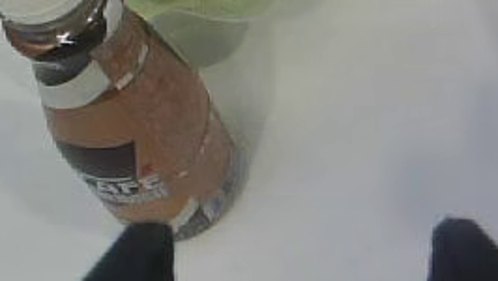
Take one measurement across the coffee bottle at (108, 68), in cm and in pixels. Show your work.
Real size ≈ 4.7 cm
Endpoints: (47, 119), (154, 31)
Size in the image = √((154 − 47)² + (119 − 31)²) = 139 px
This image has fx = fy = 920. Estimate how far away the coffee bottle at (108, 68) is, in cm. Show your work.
Distance = focal length × real size / size in the image = 920 × 4.7 / 139 = 31.1 cm
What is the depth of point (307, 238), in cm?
37.4
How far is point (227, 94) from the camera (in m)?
0.418
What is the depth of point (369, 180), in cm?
38.3
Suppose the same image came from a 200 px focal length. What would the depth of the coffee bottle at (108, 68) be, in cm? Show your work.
Distance = focal length × real size / size in the image = 200 × 4.7 / 139 = 6.8 cm
